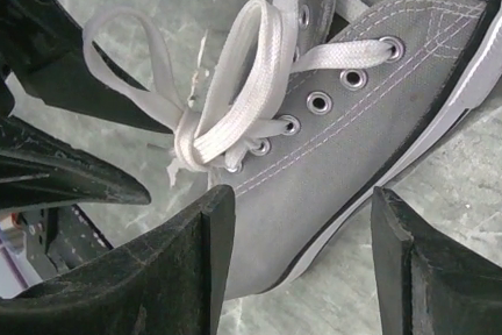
- The shoe at pixel (x=358, y=63) closer than 2 cm to the fingertips?
- No.
